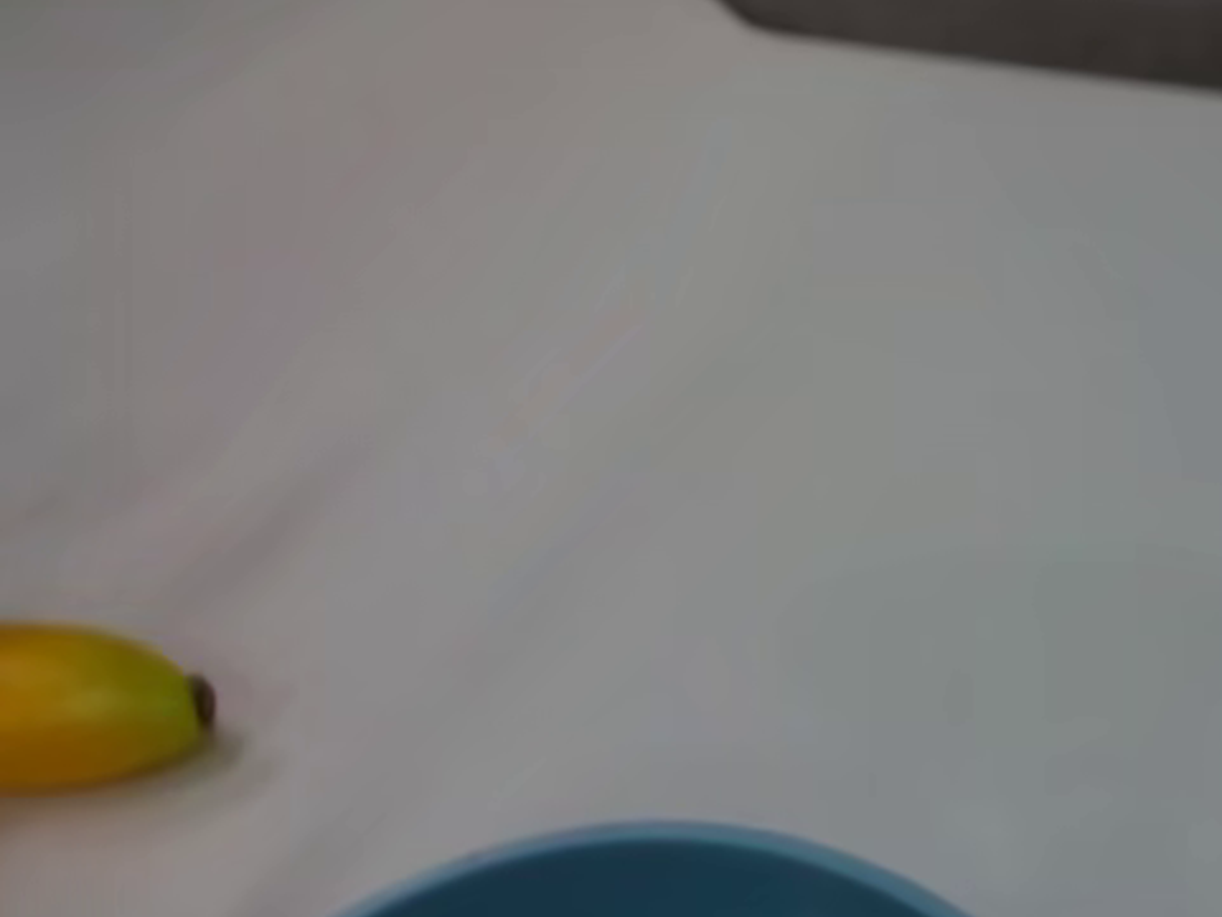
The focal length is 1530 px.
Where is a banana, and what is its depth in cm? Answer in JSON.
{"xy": [97, 709], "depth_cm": 33.5}
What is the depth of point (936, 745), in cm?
31.7
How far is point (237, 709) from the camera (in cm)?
35.6
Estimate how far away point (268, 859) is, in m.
0.325
